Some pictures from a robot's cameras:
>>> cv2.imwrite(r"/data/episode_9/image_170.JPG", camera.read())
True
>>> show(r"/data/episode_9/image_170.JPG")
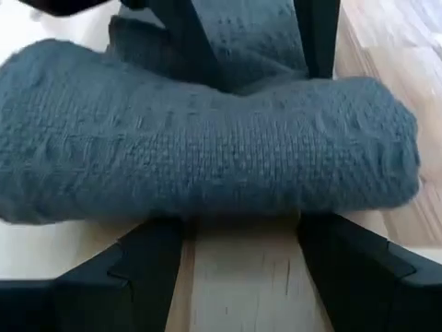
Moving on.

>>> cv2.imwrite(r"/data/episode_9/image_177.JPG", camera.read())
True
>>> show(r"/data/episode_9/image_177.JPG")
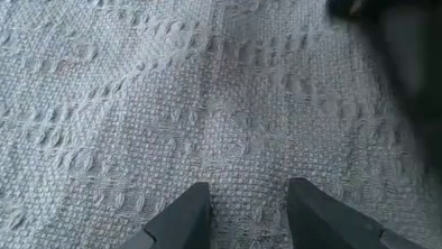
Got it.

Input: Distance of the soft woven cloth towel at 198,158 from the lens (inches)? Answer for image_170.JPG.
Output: 3.4 in
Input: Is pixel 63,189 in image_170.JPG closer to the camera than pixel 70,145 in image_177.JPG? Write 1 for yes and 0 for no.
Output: 1
